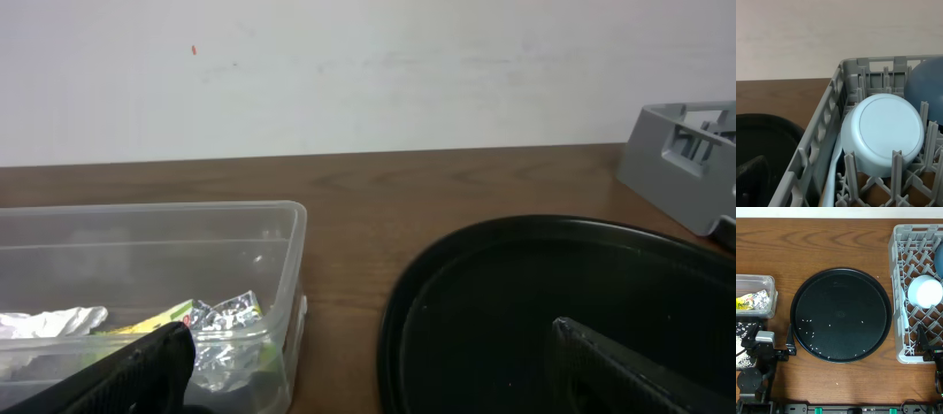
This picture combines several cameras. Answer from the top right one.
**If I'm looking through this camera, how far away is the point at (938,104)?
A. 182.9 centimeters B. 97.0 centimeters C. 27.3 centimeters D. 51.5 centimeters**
C

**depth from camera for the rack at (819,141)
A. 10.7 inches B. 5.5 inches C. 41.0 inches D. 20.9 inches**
A

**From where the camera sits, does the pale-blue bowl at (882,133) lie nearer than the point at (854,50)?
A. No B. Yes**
B

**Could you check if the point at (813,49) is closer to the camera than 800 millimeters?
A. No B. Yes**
B

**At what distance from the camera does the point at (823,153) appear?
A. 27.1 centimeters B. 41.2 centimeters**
A

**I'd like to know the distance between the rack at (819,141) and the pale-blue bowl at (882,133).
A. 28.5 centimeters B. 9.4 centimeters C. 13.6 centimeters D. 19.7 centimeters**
B

